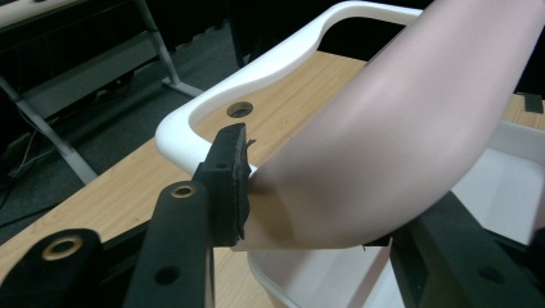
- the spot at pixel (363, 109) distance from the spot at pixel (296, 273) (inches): 6.2
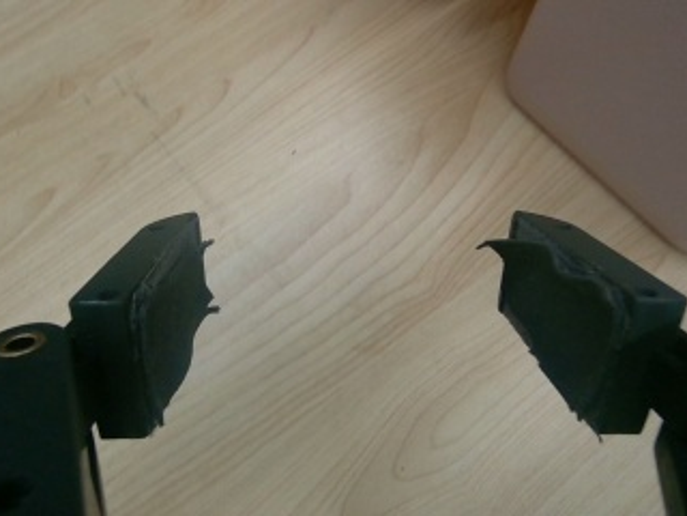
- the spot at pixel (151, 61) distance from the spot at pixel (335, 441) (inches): 9.5
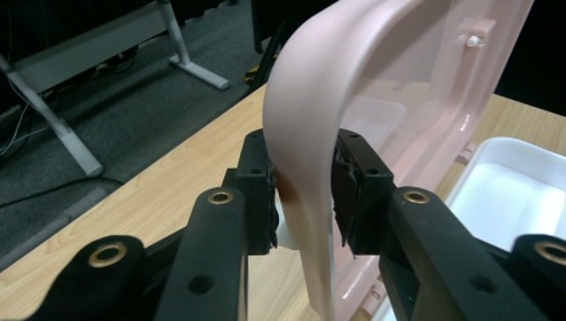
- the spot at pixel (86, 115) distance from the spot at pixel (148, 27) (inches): 23.3
